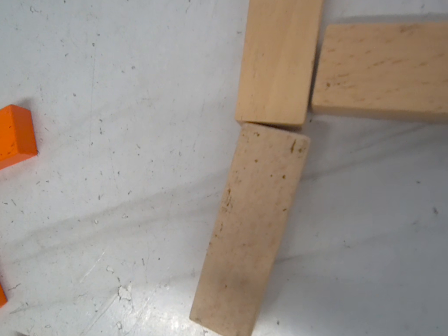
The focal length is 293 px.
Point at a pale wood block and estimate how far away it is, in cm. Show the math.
Pixel: (247, 232)
Opposite edges: (220, 334), (277, 128)
Size in pixels = √((277 − 220)² + (334 − 128)²) = 214 px
True size ≈ 8.9 cm
Distance = focal length × true size / size in pixels = 293 × 8.9 / 214 = 12.2 cm
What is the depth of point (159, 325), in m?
0.162
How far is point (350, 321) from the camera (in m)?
0.127
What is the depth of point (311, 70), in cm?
11.5
